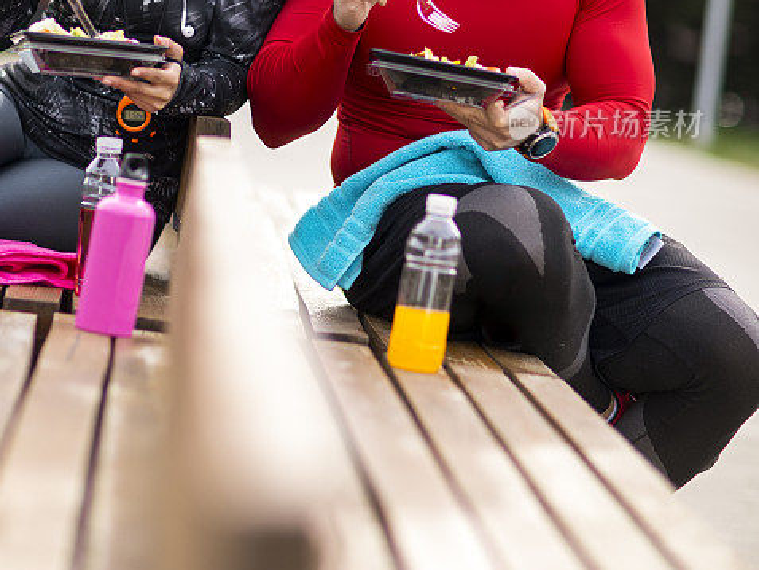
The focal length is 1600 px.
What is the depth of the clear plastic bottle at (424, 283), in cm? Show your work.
Endpoints: (442, 194), (412, 372)
Physical size ≈ 36.0 cm
Apparent size = √((442 − 412)² + (372 − 194)²) = 181 px
Depth = focal length × physical size / apparent size = 1600 × 36.0 / 181 = 318.2 cm
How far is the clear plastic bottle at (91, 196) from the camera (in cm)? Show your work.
Endpoints: (120, 140), (74, 289)
Physical size ≈ 36.8 cm
Apparent size = √((120 − 74)² + (289 − 140)²) = 156 px
Depth = focal length × physical size / apparent size = 1600 × 36.8 / 156 = 377.4 cm
